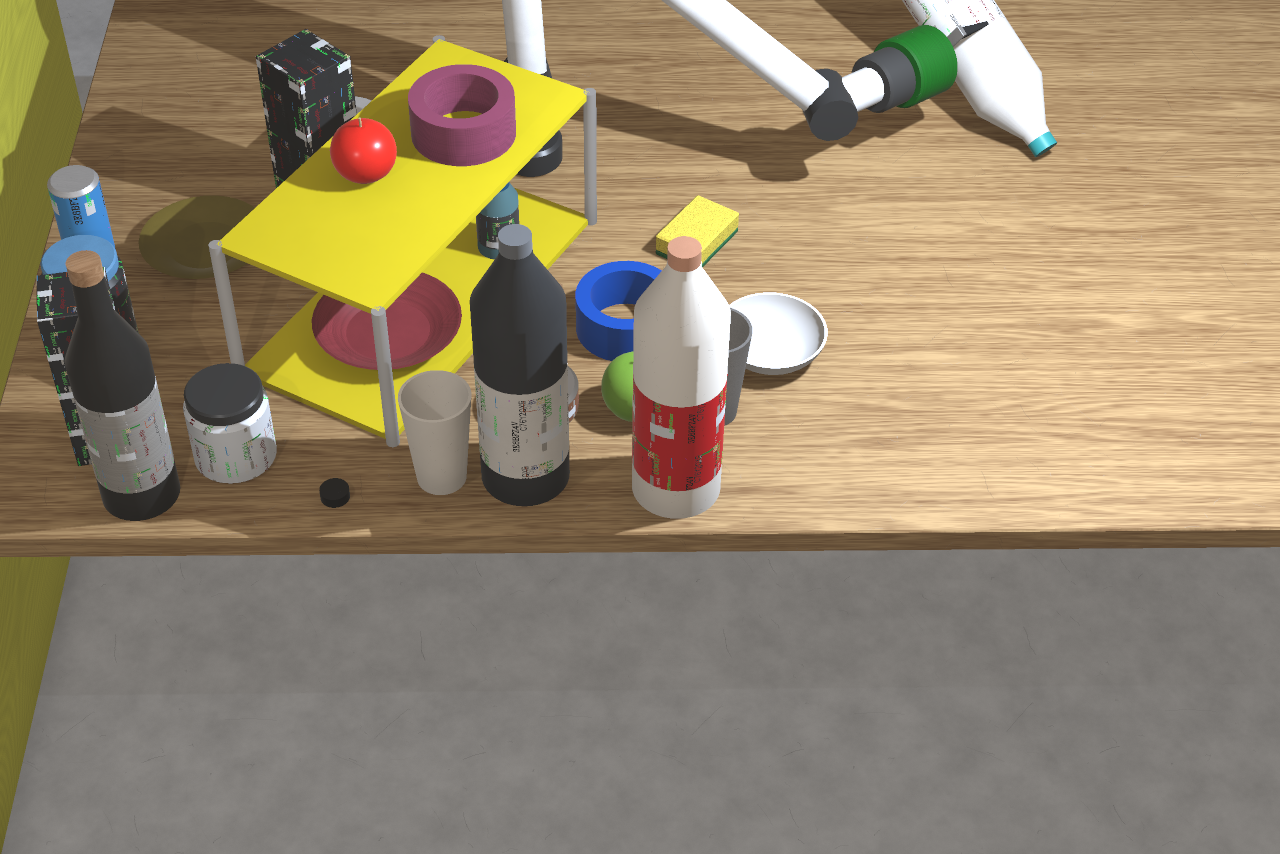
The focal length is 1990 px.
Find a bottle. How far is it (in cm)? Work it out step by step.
Pixel: (118, 401)
Opposite edges: (73, 395), (154, 375)
Span in pixels = √((154 - 73)² + (395 - 375)²) = 83 px
True span ≈ 7.4 cm
Distance = focal length × true span / span in pixels = 1990 × 7.4 / 83 = 177.4 cm
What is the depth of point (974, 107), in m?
2.33
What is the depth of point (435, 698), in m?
2.54
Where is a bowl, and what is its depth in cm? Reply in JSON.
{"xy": [781, 332], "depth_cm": 212.4}
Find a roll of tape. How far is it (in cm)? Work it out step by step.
Pixel: (464, 133)
Opposite edges: (409, 115), (515, 115)
Span in pixels = 515 - 409 = 106 px
True span ≈ 10.7 cm
Distance = focal length × true span / span in pixels = 1990 × 10.7 / 106 = 200.9 cm
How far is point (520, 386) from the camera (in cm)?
183.4
